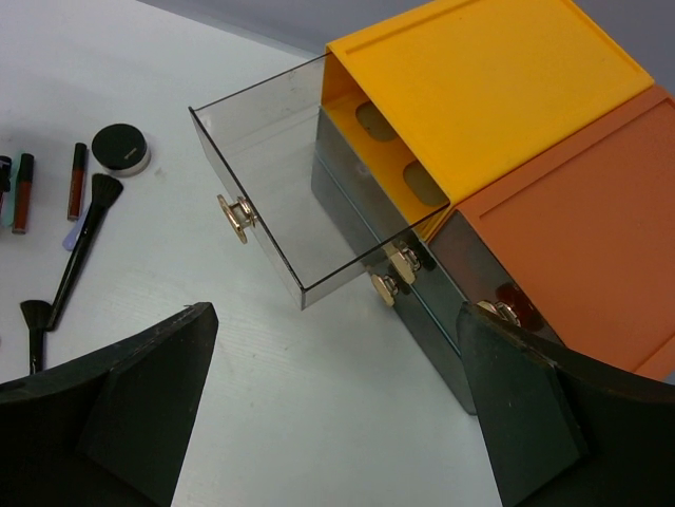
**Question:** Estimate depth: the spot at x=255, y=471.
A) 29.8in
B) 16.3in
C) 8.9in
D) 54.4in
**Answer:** B)

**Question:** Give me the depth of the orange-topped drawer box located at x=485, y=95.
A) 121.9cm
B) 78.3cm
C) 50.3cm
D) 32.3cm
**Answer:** D)

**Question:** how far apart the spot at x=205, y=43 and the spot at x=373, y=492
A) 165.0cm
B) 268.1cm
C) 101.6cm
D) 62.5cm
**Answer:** D)

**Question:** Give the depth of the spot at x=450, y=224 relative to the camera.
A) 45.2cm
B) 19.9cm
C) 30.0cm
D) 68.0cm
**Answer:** C)

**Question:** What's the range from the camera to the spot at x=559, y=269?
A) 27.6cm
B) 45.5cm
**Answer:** A)

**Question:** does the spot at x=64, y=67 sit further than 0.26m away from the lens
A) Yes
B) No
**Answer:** A)

